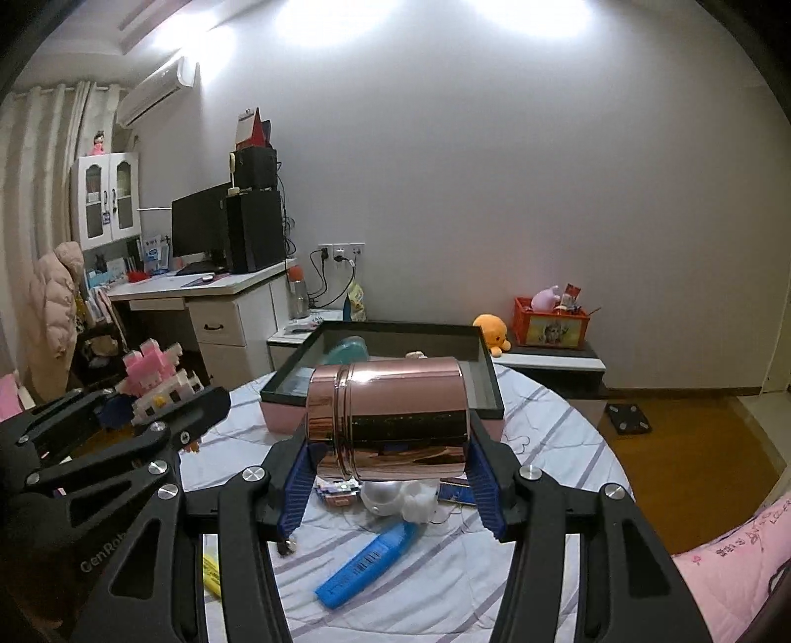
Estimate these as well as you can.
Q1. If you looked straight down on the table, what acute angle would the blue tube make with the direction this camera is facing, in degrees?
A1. 40°.

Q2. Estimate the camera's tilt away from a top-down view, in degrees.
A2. 68°.

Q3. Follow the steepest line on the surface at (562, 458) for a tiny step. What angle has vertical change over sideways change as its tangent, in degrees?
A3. 0°.

